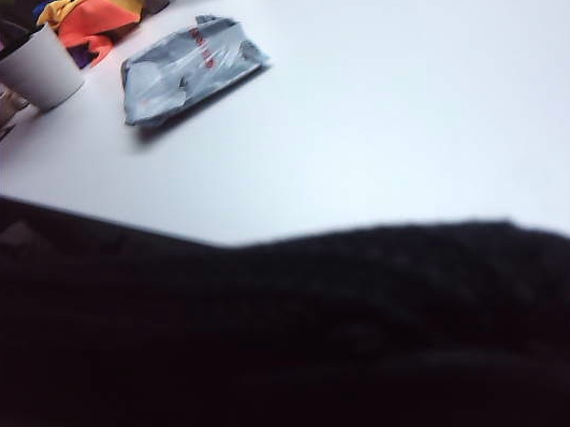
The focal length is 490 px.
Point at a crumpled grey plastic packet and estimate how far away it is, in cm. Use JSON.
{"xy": [191, 68], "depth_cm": 75.9}
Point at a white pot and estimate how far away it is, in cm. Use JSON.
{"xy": [40, 68], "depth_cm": 108.1}
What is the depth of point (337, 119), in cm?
52.3
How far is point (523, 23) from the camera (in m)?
0.492
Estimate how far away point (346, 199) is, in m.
0.424
